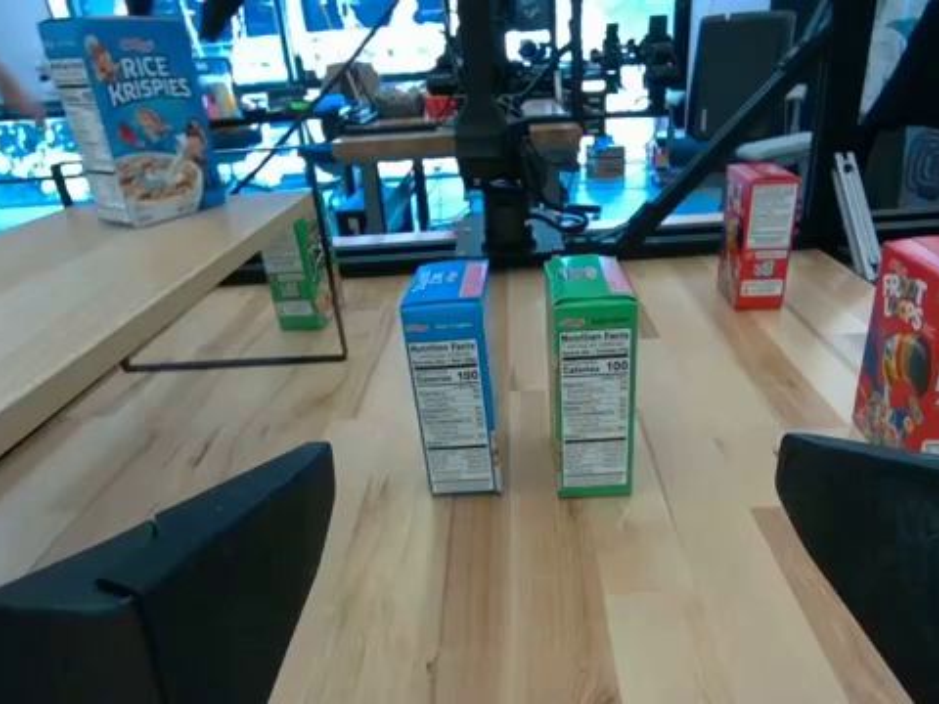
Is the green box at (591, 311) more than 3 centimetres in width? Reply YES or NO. YES.
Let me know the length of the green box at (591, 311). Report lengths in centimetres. 14.3 centimetres.
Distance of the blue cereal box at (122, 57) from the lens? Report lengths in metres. 0.409 metres.
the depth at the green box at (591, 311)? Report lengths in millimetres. 325 millimetres.
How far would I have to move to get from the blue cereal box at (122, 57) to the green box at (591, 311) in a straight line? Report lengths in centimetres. 35.0 centimetres.
